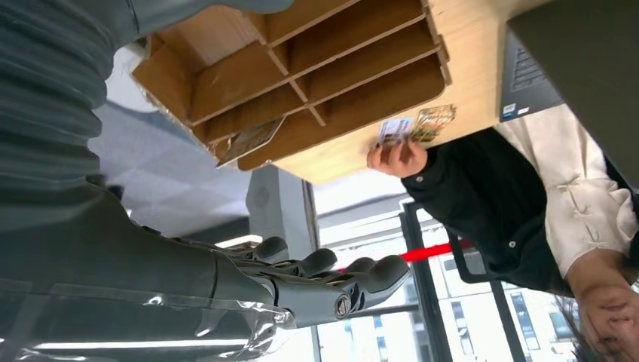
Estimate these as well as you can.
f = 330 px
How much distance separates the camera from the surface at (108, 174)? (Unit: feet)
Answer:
7.4
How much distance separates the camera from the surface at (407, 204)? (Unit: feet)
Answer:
13.1
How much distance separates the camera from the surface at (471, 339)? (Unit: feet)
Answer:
11.1
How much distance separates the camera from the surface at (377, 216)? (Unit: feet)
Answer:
13.1
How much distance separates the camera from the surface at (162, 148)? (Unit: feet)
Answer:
6.7
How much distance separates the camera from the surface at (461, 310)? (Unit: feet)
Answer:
11.5
